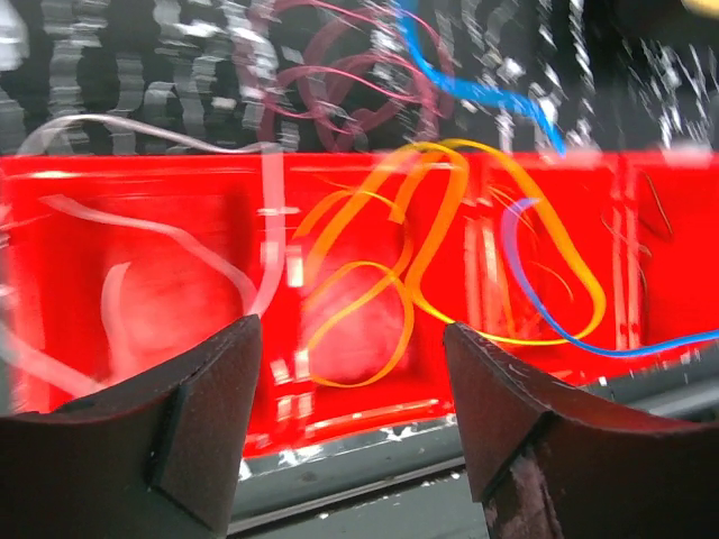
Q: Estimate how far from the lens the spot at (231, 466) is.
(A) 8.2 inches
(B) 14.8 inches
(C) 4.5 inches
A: (C) 4.5 inches
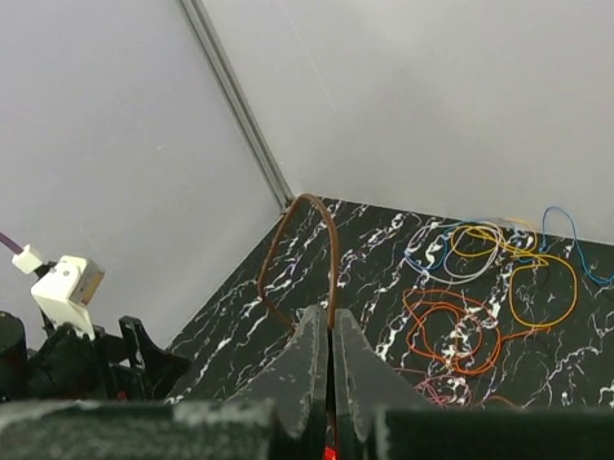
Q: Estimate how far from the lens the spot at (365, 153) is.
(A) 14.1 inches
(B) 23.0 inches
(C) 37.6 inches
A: (C) 37.6 inches
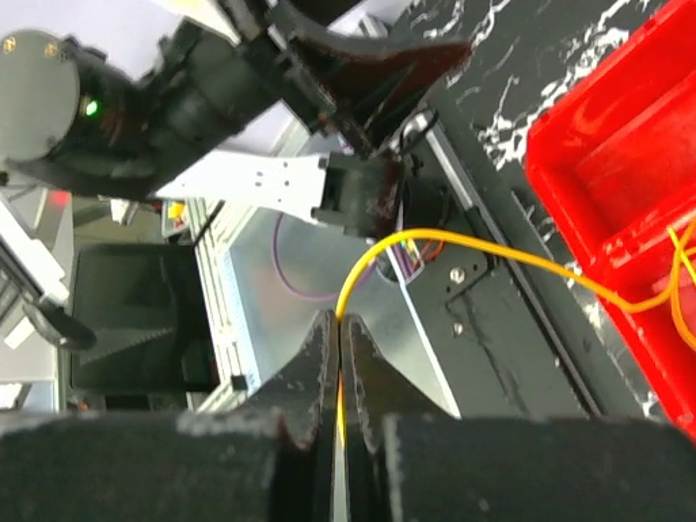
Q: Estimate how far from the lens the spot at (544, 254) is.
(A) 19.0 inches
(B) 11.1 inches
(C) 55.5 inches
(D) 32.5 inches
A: (A) 19.0 inches
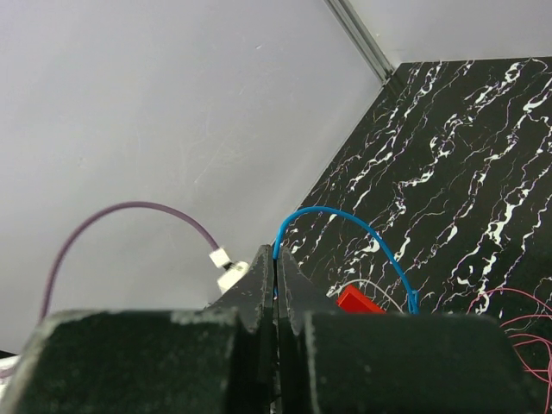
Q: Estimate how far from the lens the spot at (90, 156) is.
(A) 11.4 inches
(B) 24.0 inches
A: (B) 24.0 inches
